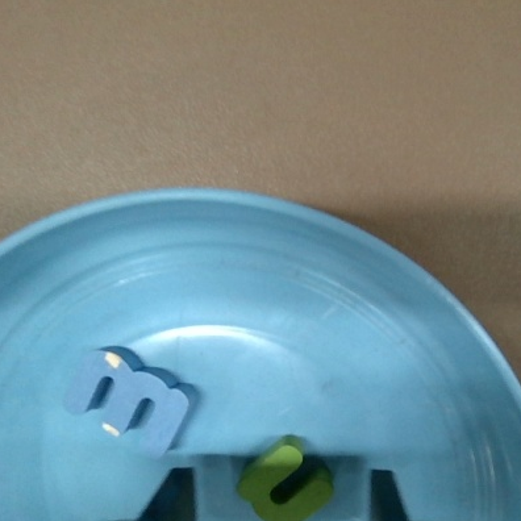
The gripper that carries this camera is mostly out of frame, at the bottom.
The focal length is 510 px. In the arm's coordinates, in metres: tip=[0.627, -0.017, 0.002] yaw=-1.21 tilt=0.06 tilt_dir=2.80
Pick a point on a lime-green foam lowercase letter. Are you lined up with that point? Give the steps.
Lime-green foam lowercase letter: at (286, 483)
Where the gripper would land: (280, 512)
Error right in the image ≈ 0.003 m
Error up in the image ≈ 0.010 m
Image right, in the arm's axes = (cos(yaw), sin(yaw)) = (cos(-1.21), sin(-1.21)) = (0.353, -0.936)
Image up, in the arm's axes = (-sin(yaw), cos(yaw)) = (0.936, 0.353)
Move = error right × image right + error up × image up = 0.003 × (0.353, -0.936) + 0.010 × (0.936, 0.353) = (0.010, 0.001) m
New position = tip + move = (0.627, -0.017) + (0.010, 0.001) = (0.637, -0.016) m
Length of the move = √(0.010² + 0.001²) = 0.010 m
Lined up (within 0.02 m)? 0.010 < 0.02, so yes
